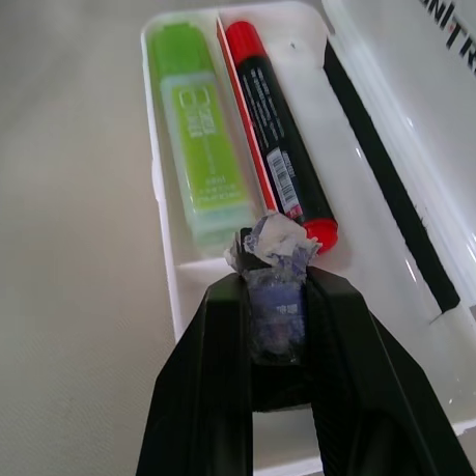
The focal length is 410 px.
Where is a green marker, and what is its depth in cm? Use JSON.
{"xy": [218, 202], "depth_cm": 14.6}
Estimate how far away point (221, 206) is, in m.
0.145
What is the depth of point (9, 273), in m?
0.156
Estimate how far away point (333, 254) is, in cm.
15.1
